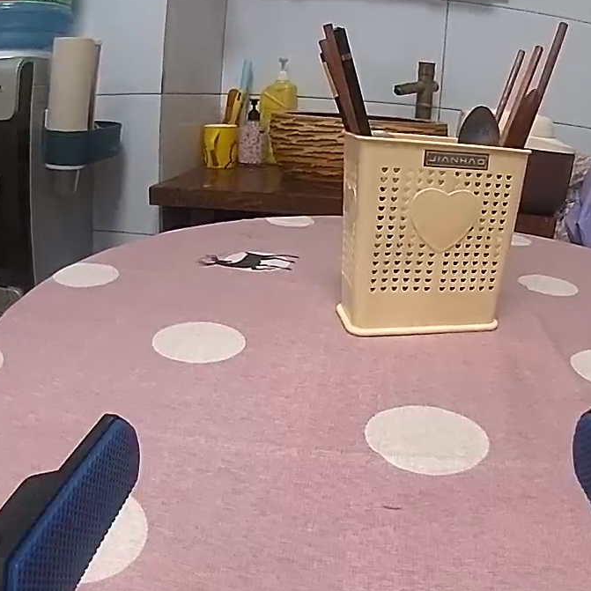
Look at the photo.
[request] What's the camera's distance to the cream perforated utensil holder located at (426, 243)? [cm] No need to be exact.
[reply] The camera is 41cm from the cream perforated utensil holder located at (426, 243).
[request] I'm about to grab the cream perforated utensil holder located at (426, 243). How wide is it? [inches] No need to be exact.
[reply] Just about 5in.
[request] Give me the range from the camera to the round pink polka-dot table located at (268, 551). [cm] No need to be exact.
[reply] That's 20cm.
